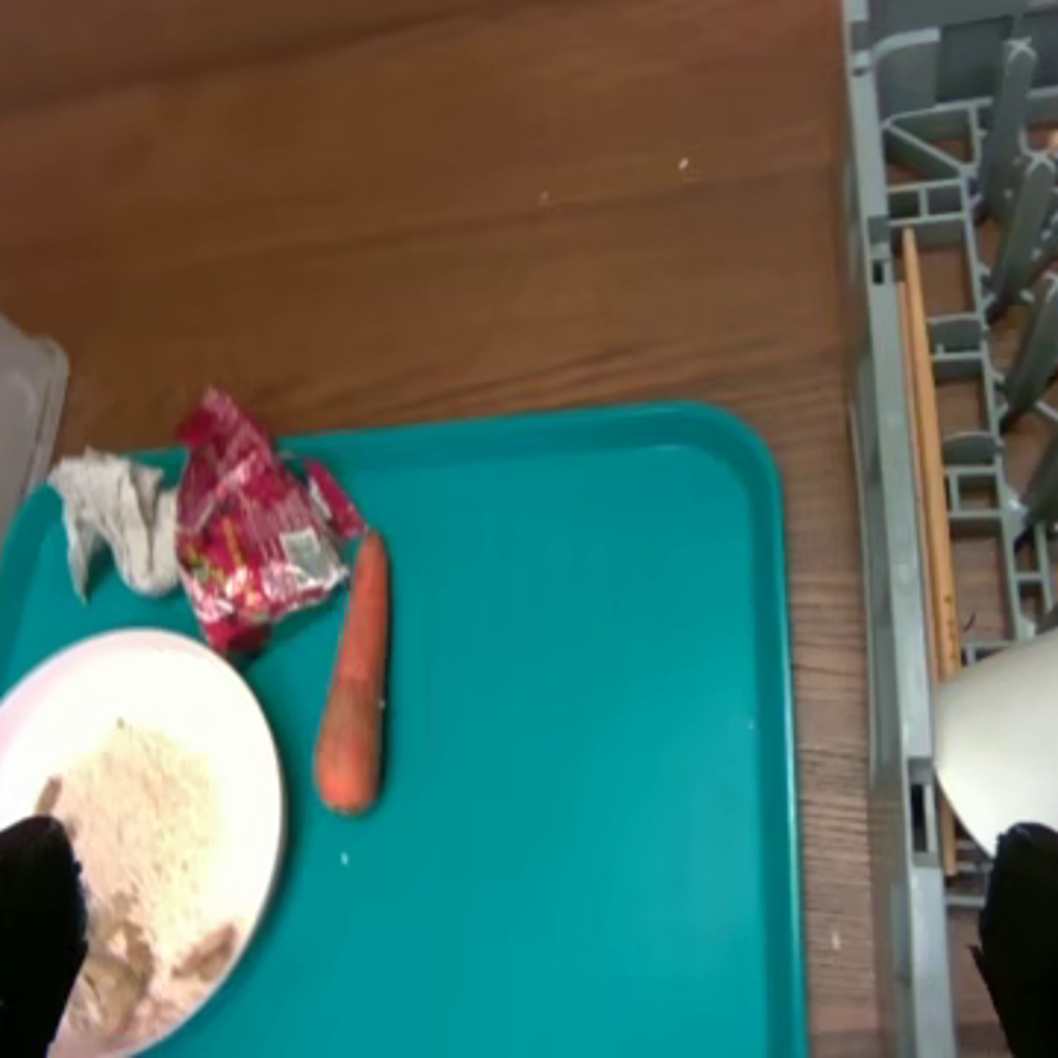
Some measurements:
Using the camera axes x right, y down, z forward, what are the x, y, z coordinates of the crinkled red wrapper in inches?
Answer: (-5.1, -0.2, 18.5)
